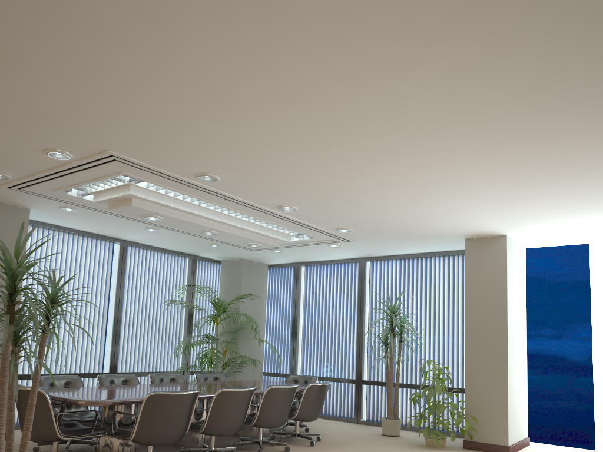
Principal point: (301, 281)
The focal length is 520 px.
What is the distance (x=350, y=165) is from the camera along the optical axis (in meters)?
4.82

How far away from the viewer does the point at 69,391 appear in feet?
18.7

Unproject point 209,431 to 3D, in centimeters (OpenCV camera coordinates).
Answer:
(-101, 165, 572)

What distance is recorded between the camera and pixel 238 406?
5.84m

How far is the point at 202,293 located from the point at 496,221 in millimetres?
5451

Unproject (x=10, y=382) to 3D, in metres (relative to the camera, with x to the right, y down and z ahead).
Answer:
(-1.69, 0.59, 3.02)

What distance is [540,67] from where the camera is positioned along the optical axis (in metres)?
3.06

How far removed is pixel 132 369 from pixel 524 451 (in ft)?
21.2

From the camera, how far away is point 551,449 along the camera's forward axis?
7.61 meters

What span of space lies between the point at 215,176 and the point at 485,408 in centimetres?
490

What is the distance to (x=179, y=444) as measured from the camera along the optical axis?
6.68 meters

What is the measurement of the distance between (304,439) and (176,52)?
19.2ft

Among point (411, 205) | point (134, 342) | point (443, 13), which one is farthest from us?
point (134, 342)

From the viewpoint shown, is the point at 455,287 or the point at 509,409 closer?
the point at 509,409

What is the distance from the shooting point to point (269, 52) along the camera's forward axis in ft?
9.90

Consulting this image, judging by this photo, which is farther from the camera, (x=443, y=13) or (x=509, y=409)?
(x=509, y=409)

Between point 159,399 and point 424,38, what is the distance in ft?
12.8

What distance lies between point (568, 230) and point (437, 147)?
3643mm

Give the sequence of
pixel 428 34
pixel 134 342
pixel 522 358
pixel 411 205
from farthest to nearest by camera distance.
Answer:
pixel 134 342
pixel 522 358
pixel 411 205
pixel 428 34

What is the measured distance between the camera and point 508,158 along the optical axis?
4.50 meters

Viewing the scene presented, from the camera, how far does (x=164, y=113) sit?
3886 millimetres

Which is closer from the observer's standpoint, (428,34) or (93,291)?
(428,34)

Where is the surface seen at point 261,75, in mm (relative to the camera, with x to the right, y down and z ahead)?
(-255, -1302, 3277)
